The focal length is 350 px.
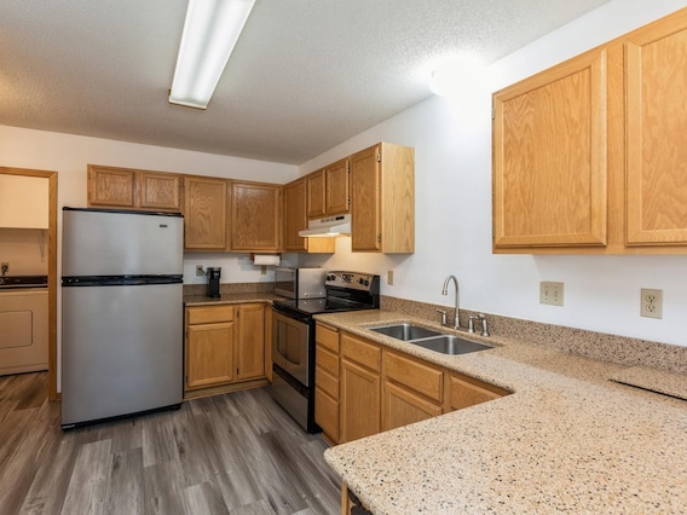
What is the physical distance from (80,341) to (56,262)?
105cm

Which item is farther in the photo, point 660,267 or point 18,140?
point 18,140

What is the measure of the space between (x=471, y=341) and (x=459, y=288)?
39 centimetres

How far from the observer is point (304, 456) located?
2.40 metres

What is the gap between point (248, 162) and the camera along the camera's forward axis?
4.17 metres

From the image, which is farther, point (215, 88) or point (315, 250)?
point (315, 250)

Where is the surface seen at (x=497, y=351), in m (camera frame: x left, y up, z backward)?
(-0.78, -0.48, -1.80)

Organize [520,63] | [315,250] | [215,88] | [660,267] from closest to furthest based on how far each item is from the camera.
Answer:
[660,267] < [520,63] < [215,88] < [315,250]

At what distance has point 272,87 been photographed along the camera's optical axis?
2.40m

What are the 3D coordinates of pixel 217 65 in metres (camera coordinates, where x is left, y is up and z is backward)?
(0.75, 1.13, -2.01)

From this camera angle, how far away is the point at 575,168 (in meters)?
1.44

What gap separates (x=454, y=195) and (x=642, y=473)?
6.00ft

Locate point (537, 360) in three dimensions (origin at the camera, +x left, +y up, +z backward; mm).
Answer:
(-889, -476, -1636)

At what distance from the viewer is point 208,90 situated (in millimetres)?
2309

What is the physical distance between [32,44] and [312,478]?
9.88ft

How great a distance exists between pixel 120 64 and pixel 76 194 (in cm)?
180

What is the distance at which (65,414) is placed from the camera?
2.61 m

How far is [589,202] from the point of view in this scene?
1.39 meters

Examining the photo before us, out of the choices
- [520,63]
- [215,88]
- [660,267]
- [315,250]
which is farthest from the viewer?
[315,250]

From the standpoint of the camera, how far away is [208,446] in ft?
8.11

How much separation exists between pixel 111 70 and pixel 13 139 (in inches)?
70.6

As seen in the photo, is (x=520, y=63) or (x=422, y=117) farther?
(x=422, y=117)

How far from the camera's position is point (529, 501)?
69cm
